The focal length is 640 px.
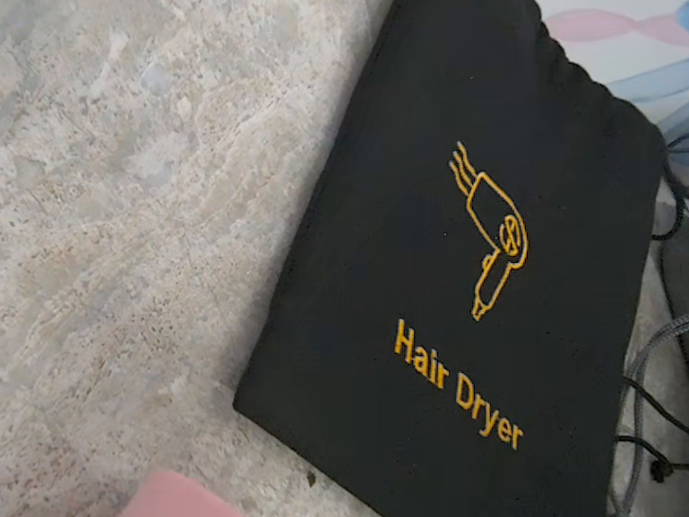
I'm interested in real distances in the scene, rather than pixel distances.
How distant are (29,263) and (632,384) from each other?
0.34 meters

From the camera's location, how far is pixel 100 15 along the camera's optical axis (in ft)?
0.61

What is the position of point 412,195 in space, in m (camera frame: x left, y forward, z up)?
(-0.024, 0.277, 0.024)

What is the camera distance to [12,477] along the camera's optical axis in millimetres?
150

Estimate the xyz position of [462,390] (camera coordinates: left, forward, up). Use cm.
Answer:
(-4.3, 28.8, -5.1)

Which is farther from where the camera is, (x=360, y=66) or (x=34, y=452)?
(x=360, y=66)

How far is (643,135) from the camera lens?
0.39 meters

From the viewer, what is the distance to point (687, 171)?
0.50 m

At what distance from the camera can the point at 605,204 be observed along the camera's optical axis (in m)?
0.37

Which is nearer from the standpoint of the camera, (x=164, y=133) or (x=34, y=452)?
(x=34, y=452)

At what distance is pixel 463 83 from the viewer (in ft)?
1.01

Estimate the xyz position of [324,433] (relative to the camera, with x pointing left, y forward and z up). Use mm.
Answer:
(9, 225, -56)

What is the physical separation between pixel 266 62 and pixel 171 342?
106mm

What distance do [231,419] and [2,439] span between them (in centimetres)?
7.6

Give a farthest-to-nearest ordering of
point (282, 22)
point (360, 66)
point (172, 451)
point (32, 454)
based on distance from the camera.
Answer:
point (360, 66) > point (282, 22) > point (172, 451) > point (32, 454)

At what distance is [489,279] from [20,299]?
21.5cm

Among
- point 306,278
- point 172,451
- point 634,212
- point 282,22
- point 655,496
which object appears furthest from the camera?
point 655,496

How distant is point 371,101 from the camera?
0.26 metres

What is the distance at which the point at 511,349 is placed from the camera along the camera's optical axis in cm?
31.9

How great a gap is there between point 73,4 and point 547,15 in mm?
298

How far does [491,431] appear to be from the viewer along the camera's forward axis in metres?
0.30

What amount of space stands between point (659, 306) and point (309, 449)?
0.979ft

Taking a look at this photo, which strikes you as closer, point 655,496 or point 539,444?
point 539,444
